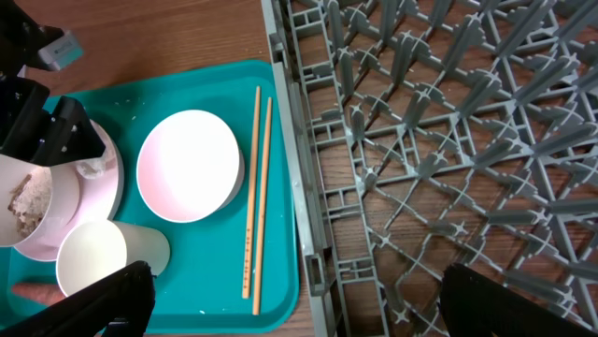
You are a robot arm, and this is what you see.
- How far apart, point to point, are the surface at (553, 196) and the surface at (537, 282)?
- 0.087 meters
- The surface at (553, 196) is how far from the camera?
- 0.270 meters
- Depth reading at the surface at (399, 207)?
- 0.301 meters
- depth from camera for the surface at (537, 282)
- 0.231 meters
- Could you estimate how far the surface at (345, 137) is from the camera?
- 0.324 meters
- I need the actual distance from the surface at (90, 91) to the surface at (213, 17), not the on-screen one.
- 0.198 meters
